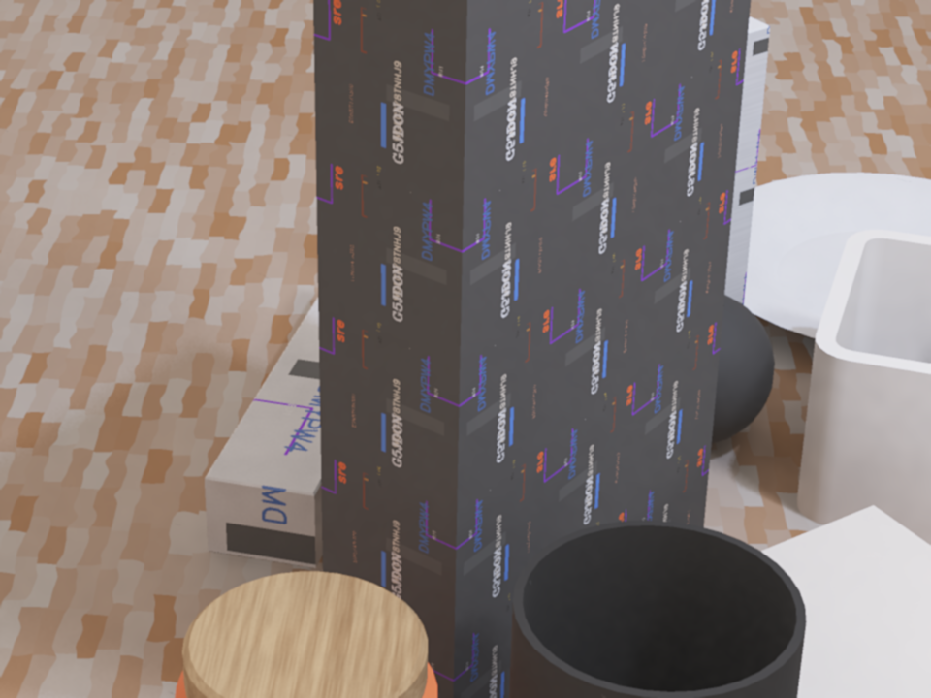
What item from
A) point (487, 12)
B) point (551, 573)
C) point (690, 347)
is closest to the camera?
point (487, 12)

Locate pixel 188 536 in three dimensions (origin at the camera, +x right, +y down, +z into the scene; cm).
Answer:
(-11.2, 7.6, 89.9)

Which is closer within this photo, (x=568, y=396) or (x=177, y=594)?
(x=568, y=396)

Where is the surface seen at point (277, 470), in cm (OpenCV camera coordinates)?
(-7.4, 4.8, 87.7)

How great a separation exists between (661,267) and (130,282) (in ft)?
1.22

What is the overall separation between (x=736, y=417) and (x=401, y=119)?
310 millimetres

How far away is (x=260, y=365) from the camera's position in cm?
101.4

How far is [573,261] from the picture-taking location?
2.413ft

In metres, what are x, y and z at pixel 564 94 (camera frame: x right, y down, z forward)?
(0.031, -0.079, 0.697)

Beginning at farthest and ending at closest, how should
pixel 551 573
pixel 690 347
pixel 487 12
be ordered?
pixel 690 347, pixel 551 573, pixel 487 12

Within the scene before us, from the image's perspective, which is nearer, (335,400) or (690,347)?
(335,400)

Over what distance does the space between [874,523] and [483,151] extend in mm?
273

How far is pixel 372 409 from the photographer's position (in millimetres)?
732

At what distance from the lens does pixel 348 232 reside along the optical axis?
705 millimetres

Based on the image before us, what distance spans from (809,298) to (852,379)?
19.7 centimetres

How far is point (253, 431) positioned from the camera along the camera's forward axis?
900mm

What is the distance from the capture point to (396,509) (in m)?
0.74

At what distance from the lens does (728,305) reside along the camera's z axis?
36.94 inches

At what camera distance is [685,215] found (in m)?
0.79

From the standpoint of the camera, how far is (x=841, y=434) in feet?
2.92

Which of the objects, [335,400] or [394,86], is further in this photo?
[335,400]

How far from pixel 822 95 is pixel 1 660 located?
0.65 m

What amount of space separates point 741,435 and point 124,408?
0.887 feet
